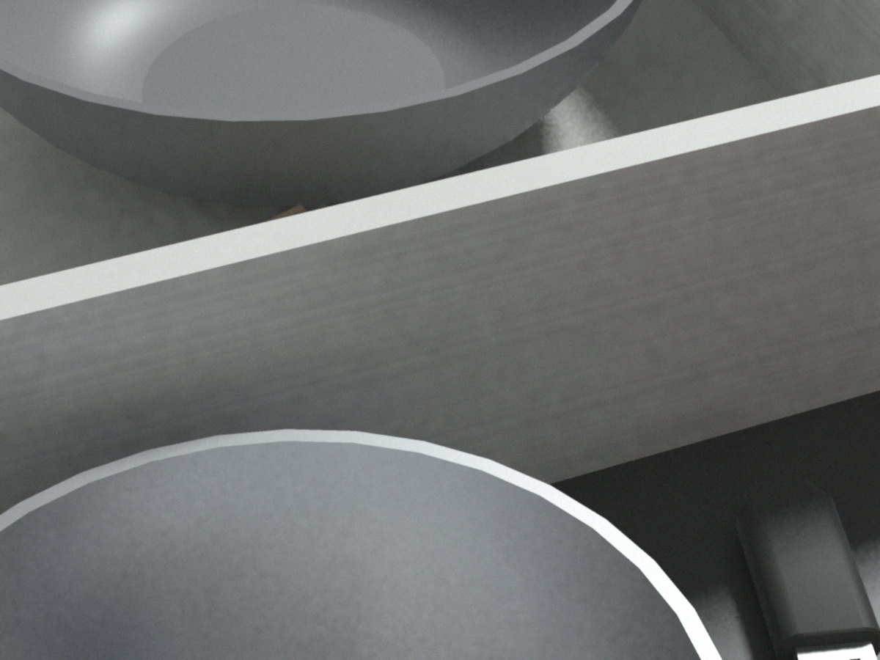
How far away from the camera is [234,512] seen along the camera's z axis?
41.1 cm

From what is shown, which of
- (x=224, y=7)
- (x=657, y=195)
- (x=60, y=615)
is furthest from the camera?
(x=224, y=7)

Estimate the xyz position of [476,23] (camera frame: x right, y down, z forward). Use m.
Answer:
(0.009, -0.077, 0.586)

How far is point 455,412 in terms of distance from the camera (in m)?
0.45

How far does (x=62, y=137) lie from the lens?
49.7cm

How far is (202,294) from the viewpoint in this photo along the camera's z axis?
0.41 meters

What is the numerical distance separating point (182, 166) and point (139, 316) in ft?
0.29

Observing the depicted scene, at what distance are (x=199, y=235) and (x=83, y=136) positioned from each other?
0.05 meters

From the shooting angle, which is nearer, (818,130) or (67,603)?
(67,603)

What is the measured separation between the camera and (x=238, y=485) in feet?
1.34

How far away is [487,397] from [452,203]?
0.05m

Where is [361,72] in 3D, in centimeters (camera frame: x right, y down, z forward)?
(-1.9, -6.3, 57.4)

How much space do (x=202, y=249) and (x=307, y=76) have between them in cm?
17.1

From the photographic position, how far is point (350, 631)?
415 mm

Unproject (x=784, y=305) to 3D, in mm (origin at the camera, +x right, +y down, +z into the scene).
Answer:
(69, -5, 466)

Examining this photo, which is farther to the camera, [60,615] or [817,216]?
[817,216]

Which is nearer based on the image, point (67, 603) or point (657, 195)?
point (67, 603)

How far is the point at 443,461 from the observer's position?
1.321ft

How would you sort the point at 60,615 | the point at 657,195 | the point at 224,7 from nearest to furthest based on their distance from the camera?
the point at 60,615 → the point at 657,195 → the point at 224,7

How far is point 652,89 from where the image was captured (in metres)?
0.57

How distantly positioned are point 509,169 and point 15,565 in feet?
0.37

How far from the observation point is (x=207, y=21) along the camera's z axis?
1.943 ft

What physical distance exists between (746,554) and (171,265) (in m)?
0.13
